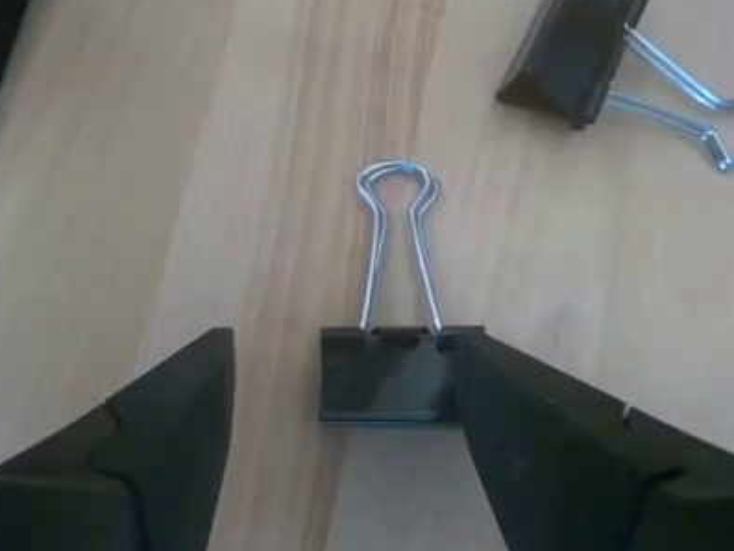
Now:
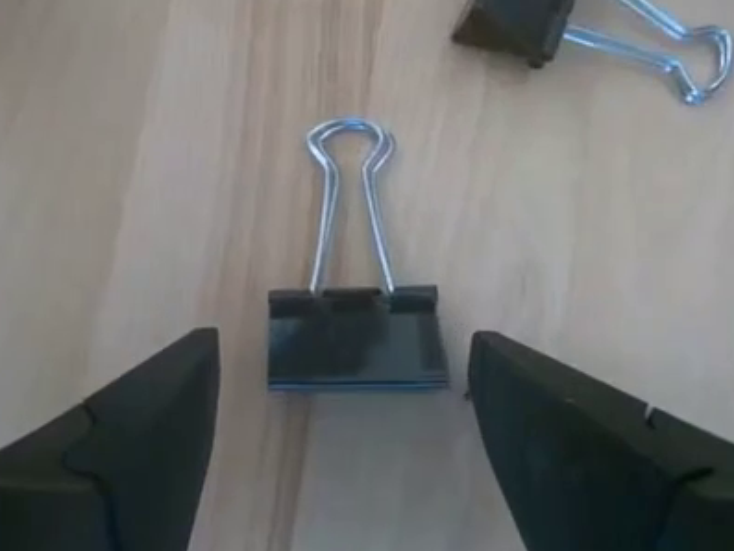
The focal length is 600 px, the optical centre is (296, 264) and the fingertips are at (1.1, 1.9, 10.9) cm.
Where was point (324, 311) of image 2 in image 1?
[373, 348]
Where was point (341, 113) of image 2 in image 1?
[388, 159]
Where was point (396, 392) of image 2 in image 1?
[434, 429]
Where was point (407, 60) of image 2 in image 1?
[452, 114]
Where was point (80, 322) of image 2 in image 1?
[125, 342]
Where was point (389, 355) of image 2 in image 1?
[434, 394]
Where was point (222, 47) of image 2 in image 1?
[275, 89]
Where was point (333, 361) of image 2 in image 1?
[380, 397]
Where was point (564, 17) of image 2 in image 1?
[606, 83]
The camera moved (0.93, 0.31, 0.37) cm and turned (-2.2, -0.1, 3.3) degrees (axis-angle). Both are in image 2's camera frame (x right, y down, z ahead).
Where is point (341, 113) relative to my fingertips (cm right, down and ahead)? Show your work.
In image 1: (388, 159)
Lens distortion: small
With the camera's turn undone = (388, 159) rotated by (2.2, 0.1, -3.3) degrees = (383, 130)
Parallax in x = 383 - 341 = 42 px
Pixels from centre = 383 - 296 = 87 px
Depth = (focal length * move right - pixels from centre * move ahead) / parallax = (600 * 0.93 - 87 * 0.37) / 42 = (558 - 32.19) / 42 = 525.81 / 42 = 12.5 cm
Right of the camera = (x - centre x) * depth / focal length = (341 - 296) * 12.5 / 600 = 0.9 cm
Down from the camera = (y - centre y) * depth / focal length = (113 - 264) * 12.5 / 600 = -3.1 cm
Offset = (right, down, depth) - fingertips = (0.9, -3.1, 12.5) - (1.1, 1.9, 10.9) = (-0.2, -5.0, 1.6) cm
Between the fingers? no
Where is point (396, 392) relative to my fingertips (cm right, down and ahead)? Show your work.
In image 1: (434, 429)
Lens distortion: small
With the camera's turn undone = (434, 429) rotated by (2.2, 0.1, -3.3) degrees = (442, 396)
Parallax in x = 442 - 396 = 46 px
Pixels from centre = 442 - 296 = 146 px
Depth = (focal length * move right - pixels from centre * move ahead) / parallax = (600 * 0.93 - 146 * 0.37) / 46 = (558 - 54.02) / 46 = 503.98 / 46 = 11.0 cm
Right of the camera = (x - centre x) * depth / focal length = (396 - 296) * 11.0 / 600 = 1.8 cm
Down from the camera = (y - centre y) * depth / focal length = (392 - 264) * 11.0 / 600 = 2.3 cm
Offset = (right, down, depth) - fingertips = (1.8, 2.3, 11.0) - (1.1, 1.9, 10.9) = (0.7, 0.4, 0.1) cm
Between the fingers? yes
